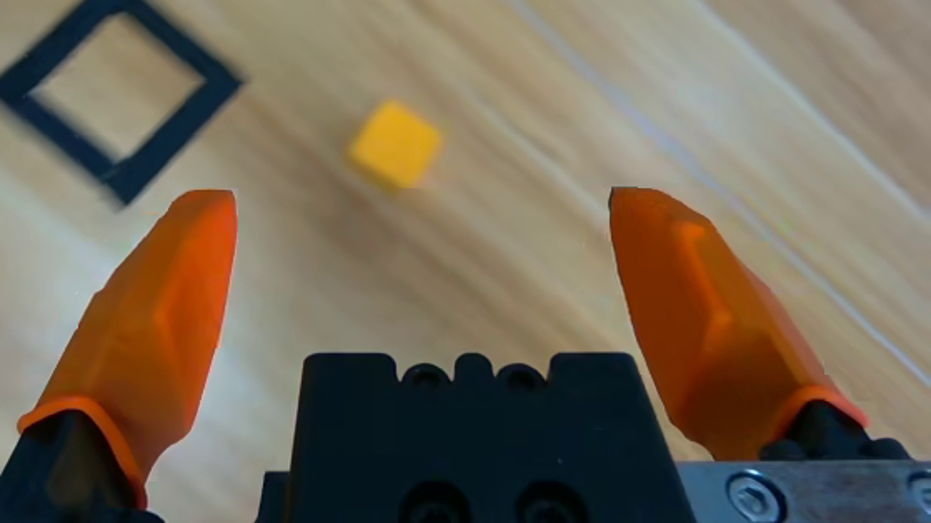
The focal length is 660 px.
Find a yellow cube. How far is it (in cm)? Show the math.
Pixel: (395, 145)
Edge pixels: (374, 178), (417, 115)
Apparent size = sqrt((417 - 374)^2 + (178 - 115)^2) = 76 px
Physical size: about 4.3 cm
Depth = focal length * physical size / apparent size = 660 * 4.3 / 76 = 37.3 cm
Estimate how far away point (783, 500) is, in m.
0.073
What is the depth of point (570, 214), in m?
0.421
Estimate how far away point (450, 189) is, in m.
0.406
